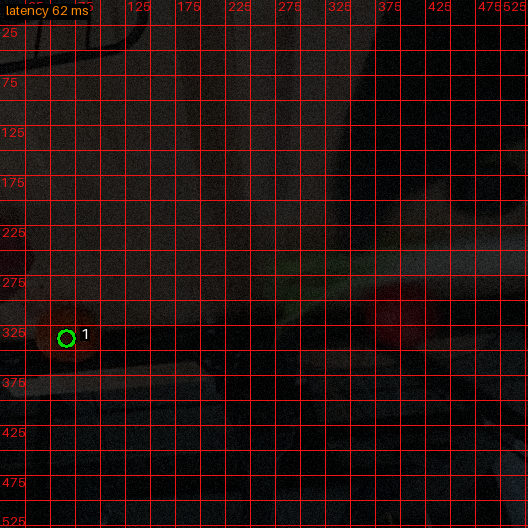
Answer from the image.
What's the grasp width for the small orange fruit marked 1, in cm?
8.1 cm
